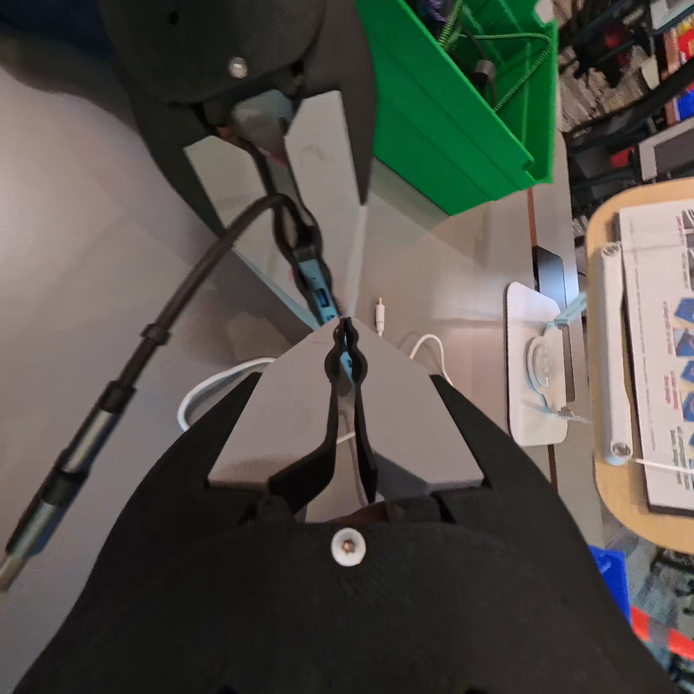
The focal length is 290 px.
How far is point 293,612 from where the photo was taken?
43 mm

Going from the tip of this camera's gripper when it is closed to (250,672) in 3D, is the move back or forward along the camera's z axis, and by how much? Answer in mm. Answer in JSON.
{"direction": "back", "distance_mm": 115}

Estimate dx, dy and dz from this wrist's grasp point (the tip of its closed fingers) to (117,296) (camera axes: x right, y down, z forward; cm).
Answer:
(-13.0, -1.4, 1.3)

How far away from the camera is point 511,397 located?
379 millimetres

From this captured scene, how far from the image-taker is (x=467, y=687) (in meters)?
0.037

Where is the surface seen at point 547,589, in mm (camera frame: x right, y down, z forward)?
(31, 38, 45)

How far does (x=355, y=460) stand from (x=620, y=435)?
0.235 meters

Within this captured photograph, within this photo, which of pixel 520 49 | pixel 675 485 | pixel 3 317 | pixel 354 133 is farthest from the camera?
pixel 520 49

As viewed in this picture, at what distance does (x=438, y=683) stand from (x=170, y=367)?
0.611 ft

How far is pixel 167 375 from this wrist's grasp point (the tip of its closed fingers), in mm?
115

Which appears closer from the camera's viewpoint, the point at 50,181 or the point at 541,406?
the point at 50,181

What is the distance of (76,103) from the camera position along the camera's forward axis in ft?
0.537

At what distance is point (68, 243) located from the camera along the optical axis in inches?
6.17

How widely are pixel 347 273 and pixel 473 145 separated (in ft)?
0.676

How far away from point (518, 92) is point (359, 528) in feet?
1.503

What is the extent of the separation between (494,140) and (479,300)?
0.176m

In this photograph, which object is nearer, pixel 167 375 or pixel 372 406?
pixel 372 406

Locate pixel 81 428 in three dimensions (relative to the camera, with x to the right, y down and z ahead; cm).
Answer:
(-7.5, 2.3, 8.3)

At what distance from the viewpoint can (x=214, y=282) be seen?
19.6 centimetres

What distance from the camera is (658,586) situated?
301.1 centimetres

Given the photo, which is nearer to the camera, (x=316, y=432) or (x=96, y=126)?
(x=316, y=432)

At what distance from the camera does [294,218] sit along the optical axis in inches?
5.41

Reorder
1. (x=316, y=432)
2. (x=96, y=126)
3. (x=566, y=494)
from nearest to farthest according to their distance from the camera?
(x=316, y=432) < (x=96, y=126) < (x=566, y=494)

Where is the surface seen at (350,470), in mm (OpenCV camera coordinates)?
(3, 102, 240)

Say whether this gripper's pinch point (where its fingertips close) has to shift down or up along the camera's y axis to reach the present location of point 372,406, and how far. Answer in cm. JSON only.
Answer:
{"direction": "down", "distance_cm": 3.1}

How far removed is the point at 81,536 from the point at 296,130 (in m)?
0.217

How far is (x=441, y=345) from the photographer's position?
29.2 centimetres
